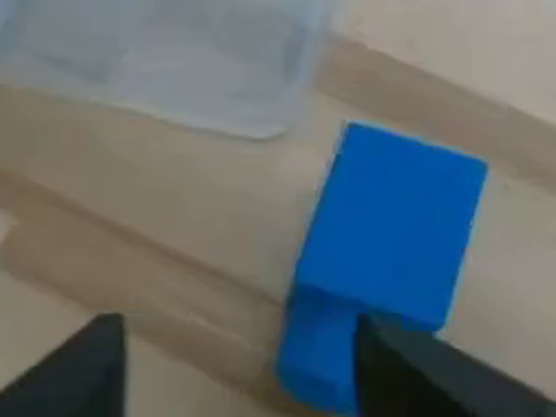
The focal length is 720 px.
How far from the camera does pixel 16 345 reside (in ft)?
0.557

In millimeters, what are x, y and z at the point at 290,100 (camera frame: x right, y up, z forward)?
(3, 29, 196)

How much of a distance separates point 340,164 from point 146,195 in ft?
0.186

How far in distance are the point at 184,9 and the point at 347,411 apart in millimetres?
119

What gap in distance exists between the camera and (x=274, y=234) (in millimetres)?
183

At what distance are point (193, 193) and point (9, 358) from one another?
0.062 metres

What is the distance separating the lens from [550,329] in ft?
0.587

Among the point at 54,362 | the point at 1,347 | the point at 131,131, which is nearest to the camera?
the point at 54,362

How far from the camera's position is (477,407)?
3.01 inches

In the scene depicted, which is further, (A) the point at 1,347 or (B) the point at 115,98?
(B) the point at 115,98

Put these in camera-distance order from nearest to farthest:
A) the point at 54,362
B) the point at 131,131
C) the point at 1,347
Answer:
the point at 54,362 < the point at 1,347 < the point at 131,131

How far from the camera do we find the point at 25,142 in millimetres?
188

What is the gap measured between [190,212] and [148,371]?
41 millimetres

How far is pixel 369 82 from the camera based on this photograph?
199mm

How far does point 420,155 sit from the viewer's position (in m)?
0.154

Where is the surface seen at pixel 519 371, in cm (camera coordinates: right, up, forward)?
(5.6, -3.8, 17.5)

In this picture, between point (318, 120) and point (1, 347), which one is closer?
point (1, 347)

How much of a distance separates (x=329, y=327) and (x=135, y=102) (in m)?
0.086

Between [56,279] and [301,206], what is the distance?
6.5 cm

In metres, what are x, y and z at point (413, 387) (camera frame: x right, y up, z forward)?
(0.016, -0.021, 0.086)

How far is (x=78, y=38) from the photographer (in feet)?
0.656

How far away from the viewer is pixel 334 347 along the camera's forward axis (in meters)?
0.146

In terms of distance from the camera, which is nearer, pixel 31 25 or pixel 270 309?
pixel 270 309
